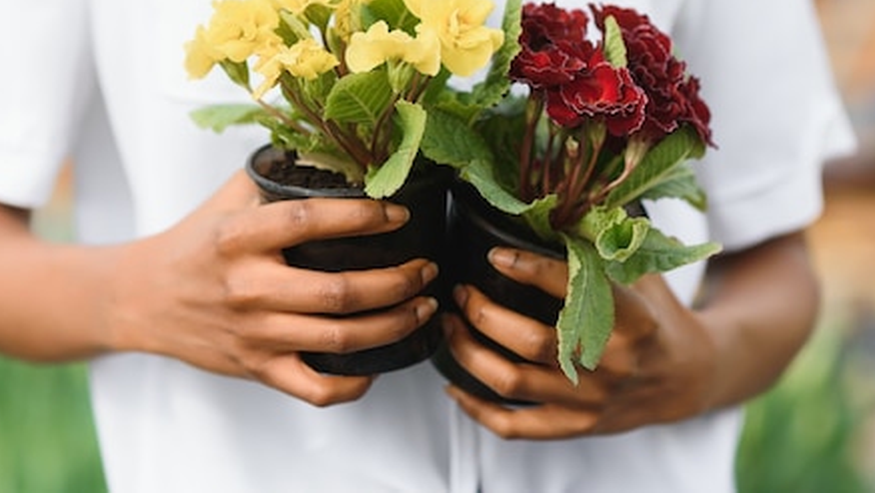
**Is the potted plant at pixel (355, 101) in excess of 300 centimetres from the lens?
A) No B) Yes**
A

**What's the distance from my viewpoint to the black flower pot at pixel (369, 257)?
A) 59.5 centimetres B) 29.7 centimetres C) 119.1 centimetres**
C

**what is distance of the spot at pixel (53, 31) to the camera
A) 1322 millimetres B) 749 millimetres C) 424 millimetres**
A

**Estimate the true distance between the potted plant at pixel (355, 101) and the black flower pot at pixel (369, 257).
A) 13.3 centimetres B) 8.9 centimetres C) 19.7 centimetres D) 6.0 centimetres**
B

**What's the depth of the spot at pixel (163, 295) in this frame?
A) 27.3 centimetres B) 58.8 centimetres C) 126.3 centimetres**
C

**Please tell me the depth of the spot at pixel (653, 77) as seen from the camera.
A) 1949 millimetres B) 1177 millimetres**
B

